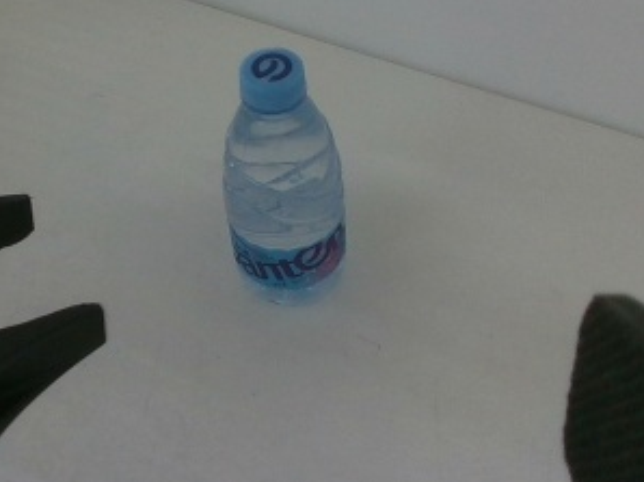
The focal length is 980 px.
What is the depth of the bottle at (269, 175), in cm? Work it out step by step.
Actual size ≈ 5.9 cm
Endpoints: (226, 179), (340, 171)
Size in pixels = √((340 − 226)² + (179 − 171)²) = 114 px
Depth = focal length × actual size / size in pixels = 980 × 5.9 / 114 = 50.7 cm
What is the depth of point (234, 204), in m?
0.510
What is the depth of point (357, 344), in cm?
55.5
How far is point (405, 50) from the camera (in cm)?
70.6
